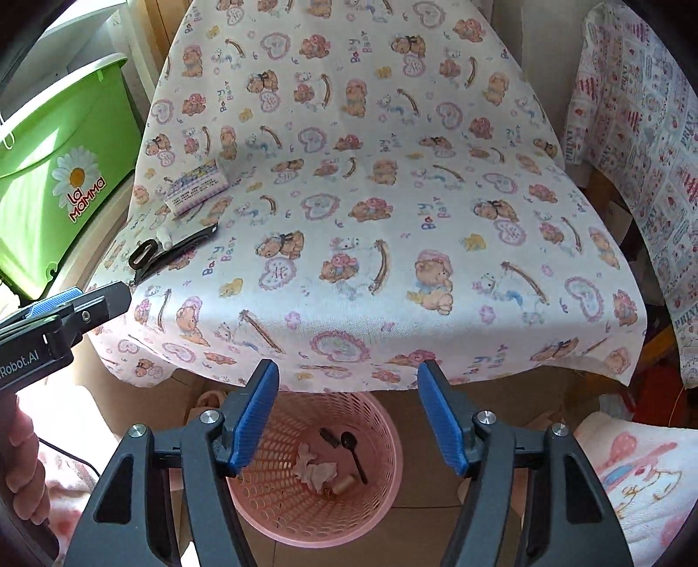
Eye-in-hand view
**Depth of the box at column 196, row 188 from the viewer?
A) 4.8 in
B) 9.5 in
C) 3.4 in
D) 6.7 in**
B)

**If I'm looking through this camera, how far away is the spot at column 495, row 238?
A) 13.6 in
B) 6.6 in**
B)

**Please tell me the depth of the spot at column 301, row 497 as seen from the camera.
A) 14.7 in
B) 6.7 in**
A)

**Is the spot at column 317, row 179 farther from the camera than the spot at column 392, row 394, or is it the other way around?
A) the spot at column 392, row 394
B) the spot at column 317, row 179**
A)

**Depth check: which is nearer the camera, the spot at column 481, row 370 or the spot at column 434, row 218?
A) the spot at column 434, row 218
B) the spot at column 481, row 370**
B)

